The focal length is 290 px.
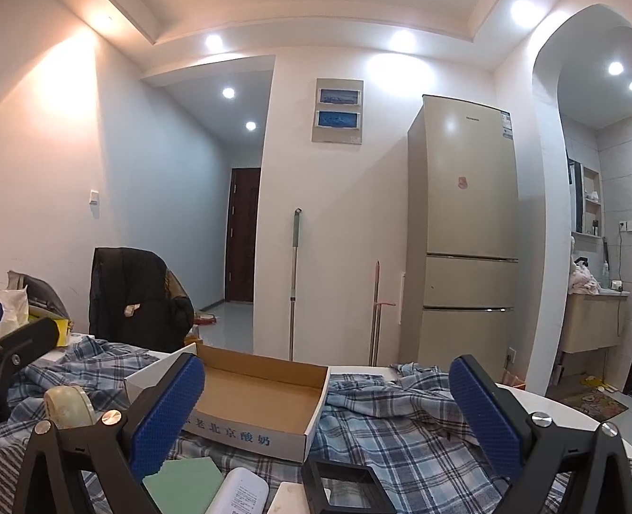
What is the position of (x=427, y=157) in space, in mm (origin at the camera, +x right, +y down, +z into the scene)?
(520, -475, 1242)

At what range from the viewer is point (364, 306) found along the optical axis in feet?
5.740

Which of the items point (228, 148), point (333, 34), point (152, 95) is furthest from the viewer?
point (228, 148)

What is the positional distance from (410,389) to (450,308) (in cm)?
101.9

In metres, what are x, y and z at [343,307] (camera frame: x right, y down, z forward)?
(0.171, 0.310, 1.760)

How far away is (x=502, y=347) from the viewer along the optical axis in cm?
123.3

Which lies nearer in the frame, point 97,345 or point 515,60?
point 97,345

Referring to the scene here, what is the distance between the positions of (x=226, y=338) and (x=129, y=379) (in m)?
2.643

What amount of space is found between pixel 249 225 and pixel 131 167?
8.150 ft

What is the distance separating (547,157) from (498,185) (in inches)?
20.50

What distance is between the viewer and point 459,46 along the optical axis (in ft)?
4.860

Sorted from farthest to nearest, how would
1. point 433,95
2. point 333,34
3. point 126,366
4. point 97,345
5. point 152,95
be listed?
point 152,95 > point 333,34 > point 433,95 > point 97,345 > point 126,366

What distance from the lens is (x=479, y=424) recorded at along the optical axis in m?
0.073

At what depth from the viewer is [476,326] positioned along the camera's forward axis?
1.241 m

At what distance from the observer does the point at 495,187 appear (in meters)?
1.210

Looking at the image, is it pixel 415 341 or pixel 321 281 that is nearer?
pixel 415 341

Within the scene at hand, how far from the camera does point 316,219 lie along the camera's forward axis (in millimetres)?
1784

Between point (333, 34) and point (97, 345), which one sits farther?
point (333, 34)

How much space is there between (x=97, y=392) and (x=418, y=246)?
143.4 centimetres

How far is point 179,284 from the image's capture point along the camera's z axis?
1507 millimetres

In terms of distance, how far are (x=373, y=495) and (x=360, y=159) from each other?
5.866ft

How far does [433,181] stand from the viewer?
124.7 cm

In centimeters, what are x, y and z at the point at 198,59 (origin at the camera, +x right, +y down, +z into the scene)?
(-96.0, -161.5, 182.7)
